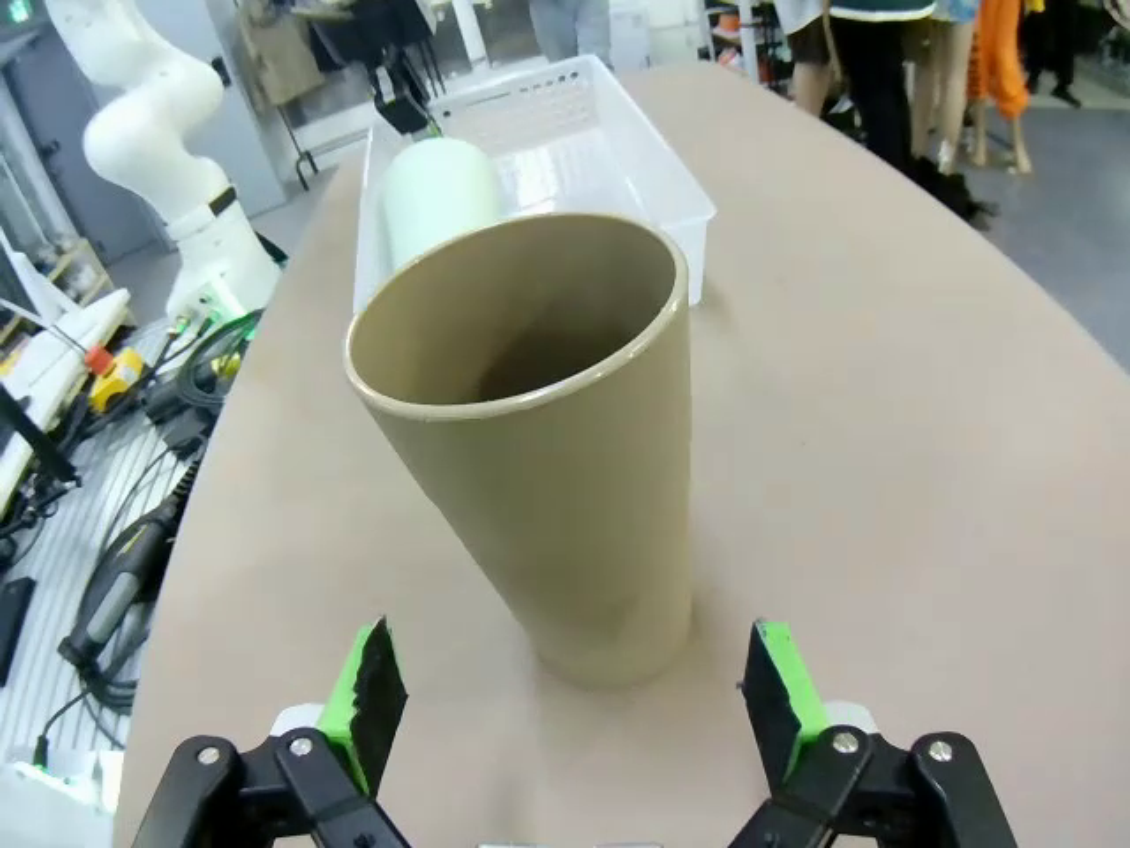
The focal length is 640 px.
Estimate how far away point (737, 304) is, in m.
0.390
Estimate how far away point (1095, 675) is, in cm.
18.2
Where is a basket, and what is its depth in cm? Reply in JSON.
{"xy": [571, 142], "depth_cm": 55.0}
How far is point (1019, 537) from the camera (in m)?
0.235
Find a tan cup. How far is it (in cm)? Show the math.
Pixel: (519, 361)
Opposite edges: (518, 219), (518, 619)
Size in the image = 619 - 219 = 400 px
Actual size ≈ 12.3 cm
Depth = focal length · actual size / size in the image = 640 · 12.3 / 400 = 19.7 cm
